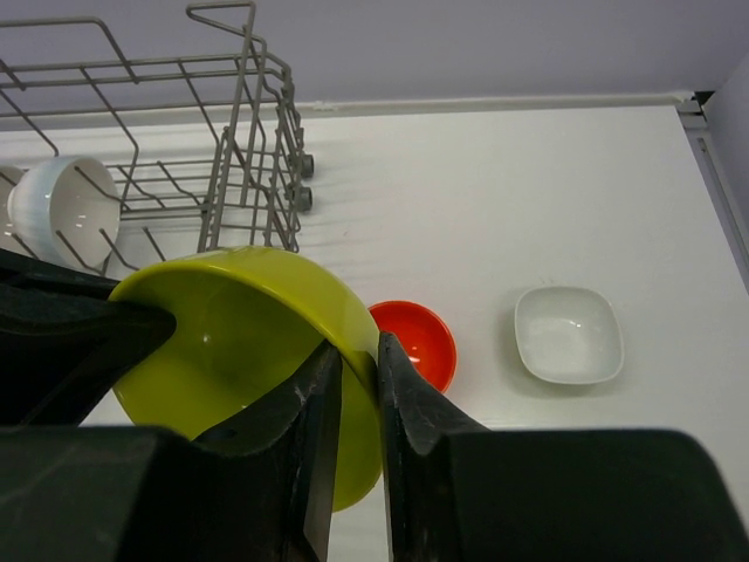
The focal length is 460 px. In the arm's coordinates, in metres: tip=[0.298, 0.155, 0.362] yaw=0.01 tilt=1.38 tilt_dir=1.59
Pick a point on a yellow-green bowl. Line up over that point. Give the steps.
Yellow-green bowl: pixel (234, 340)
Where the gripper would land: (360, 344)
Gap right in the image ≈ -0.064 m
Gap up in the image ≈ 0.026 m
Image right, in the arm's axes = (cos(yaw), sin(yaw)) = (cos(0.01), sin(0.01)) = (1.000, 0.010)
Image up, in the arm's axes = (-sin(yaw), cos(yaw)) = (-0.010, 1.000)
Move = gap right * image right + gap up * image up = -0.064 * (1.000, 0.010) + 0.026 * (-0.010, 1.000) = (-0.064, 0.025) m
Target = tip + move = (0.298, 0.155) + (-0.064, 0.025) = (0.234, 0.180) m
Distance to move = sqrt((-0.064)^2 + 0.025^2) = 0.069 m
Lined up before the move (within 0.02 m)? 0.069 >= 0.02, so no
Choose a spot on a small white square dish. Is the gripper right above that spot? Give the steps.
Small white square dish: pixel (568, 334)
Where the gripper would land: (360, 344)
Gap right in the image ≈ 0.180 m
Gap up in the image ≈ 0.133 m
Image right, in the arm's axes = (cos(yaw), sin(yaw)) = (cos(0.01), sin(0.01)) = (1.000, 0.010)
Image up, in the arm's axes = (-sin(yaw), cos(yaw)) = (-0.010, 1.000)
Move = gap right * image right + gap up * image up = 0.180 * (1.000, 0.010) + 0.133 * (-0.010, 1.000) = (0.179, 0.135) m
Target = tip + move = (0.298, 0.155) + (0.179, 0.135) = (0.477, 0.290) m
Distance to move = sqrt(0.179^2 + 0.135^2) = 0.224 m
Lined up (within 0.02 m)? 0.224 >= 0.02, so no
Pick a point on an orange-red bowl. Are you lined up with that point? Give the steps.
Orange-red bowl: pixel (419, 340)
Where the gripper would land: (360, 344)
Gap right in the image ≈ 0.023 m
Gap up in the image ≈ 0.124 m
Image right, in the arm's axes = (cos(yaw), sin(yaw)) = (cos(0.01), sin(0.01)) = (1.000, 0.010)
Image up, in the arm's axes = (-sin(yaw), cos(yaw)) = (-0.010, 1.000)
Move = gap right * image right + gap up * image up = 0.023 * (1.000, 0.010) + 0.124 * (-0.010, 1.000) = (0.022, 0.124) m
Target = tip + move = (0.298, 0.155) + (0.022, 0.124) = (0.320, 0.279) m
Distance to move = sqrt(0.022^2 + 0.124^2) = 0.126 m
Lined up (within 0.02 m)? 0.126 >= 0.02, so no
